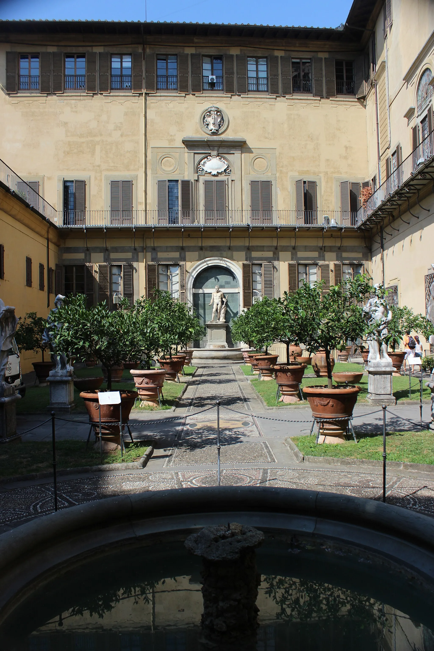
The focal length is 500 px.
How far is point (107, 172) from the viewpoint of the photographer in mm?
27312

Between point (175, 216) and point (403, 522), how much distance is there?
25530 millimetres

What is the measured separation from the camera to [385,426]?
7457mm

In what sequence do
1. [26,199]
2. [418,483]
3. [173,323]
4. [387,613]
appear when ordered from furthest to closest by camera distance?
1. [26,199]
2. [173,323]
3. [418,483]
4. [387,613]

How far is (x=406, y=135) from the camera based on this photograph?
2127cm

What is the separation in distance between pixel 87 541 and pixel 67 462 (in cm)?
301

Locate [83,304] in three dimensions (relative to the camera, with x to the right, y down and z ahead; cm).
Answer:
(-224, -35, 842)

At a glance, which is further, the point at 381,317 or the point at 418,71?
the point at 418,71

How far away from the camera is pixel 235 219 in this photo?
1093 inches

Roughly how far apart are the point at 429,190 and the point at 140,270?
1499cm

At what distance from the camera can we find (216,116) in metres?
27.8

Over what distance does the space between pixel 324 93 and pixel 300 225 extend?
26.0 feet

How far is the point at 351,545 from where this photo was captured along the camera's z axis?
3637 mm

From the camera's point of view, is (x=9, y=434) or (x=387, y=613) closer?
(x=387, y=613)

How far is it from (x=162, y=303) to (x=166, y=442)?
10348mm

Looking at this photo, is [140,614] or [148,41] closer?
[140,614]

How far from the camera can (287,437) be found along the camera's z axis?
766cm

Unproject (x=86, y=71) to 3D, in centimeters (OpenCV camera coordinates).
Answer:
(-712, -1386, 2742)

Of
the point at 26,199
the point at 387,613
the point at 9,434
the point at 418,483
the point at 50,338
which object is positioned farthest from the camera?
the point at 26,199

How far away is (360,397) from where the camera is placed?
38.9 ft

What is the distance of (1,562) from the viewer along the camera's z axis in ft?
9.93

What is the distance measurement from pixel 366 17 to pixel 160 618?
2933 centimetres

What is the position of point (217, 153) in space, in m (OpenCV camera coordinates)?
(0.02, -9.49, 27.83)
